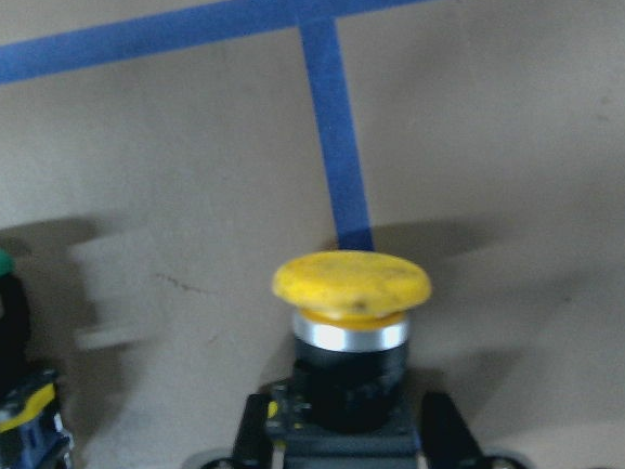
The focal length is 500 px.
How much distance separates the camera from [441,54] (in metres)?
0.137

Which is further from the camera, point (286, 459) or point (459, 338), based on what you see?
point (459, 338)

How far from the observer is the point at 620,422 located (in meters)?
0.151

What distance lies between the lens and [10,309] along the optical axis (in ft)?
0.460

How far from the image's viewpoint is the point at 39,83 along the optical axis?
0.140 metres

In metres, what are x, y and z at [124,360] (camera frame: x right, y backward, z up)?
(-0.057, -0.152, -0.038)

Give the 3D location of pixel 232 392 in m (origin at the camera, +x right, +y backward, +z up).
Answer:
(-0.024, -0.153, -0.048)

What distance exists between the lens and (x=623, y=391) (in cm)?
15.0

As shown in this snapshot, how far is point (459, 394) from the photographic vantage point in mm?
151

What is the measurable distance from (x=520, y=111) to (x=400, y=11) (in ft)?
0.141

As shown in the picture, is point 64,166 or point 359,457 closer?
point 359,457

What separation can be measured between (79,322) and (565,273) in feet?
0.474

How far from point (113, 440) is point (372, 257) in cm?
10.1

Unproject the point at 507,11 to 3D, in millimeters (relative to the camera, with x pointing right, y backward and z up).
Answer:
(53, -135, 60)

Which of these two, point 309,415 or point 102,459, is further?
point 102,459

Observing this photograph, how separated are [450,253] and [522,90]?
0.162ft

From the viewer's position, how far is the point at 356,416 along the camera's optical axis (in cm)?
12.2

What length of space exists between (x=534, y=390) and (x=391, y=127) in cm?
9.0

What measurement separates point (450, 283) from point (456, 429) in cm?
4.0

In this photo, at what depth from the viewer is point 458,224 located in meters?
0.143

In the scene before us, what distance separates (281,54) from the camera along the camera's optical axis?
13.8 centimetres
